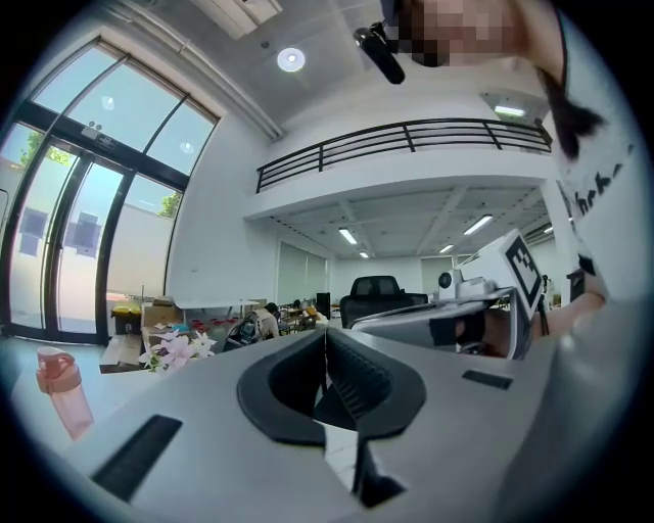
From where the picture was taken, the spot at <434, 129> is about 1.65 meters away.
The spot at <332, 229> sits 3.88 meters from the camera.
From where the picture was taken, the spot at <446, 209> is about 2.39 meters away.
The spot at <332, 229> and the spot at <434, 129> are 2.96 meters apart.
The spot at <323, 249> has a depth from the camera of 5.40 meters.
